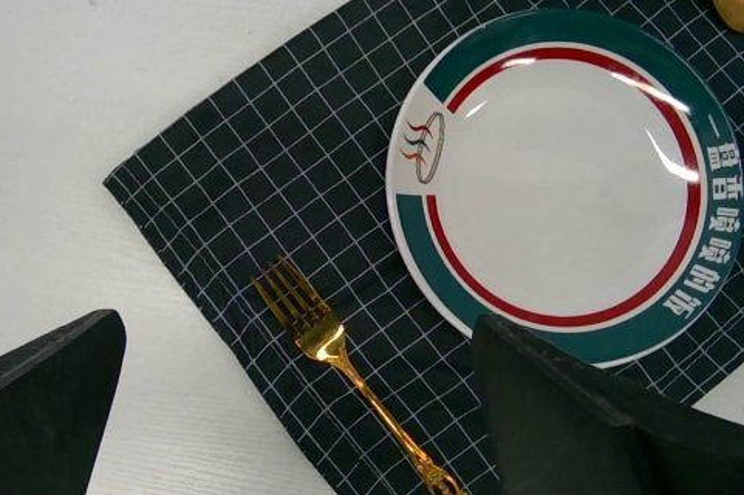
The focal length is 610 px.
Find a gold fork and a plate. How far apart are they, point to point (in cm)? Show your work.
Gold fork: pixel (311, 322), depth ≈ 33.4 cm
Plate: pixel (565, 172), depth ≈ 34.3 cm
Gap across the image ≈ 16.7 cm
Depth gap = 34.3 − 33.4 = 0.9 cm
Straight-line distance = √(gap across the image² + depth gap²) = √(16.7² + 0.9²) = 16.7 cm
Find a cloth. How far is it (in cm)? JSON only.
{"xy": [269, 169], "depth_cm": 34.3}
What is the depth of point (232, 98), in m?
0.340
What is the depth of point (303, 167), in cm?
34.3
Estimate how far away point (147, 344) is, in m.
0.335
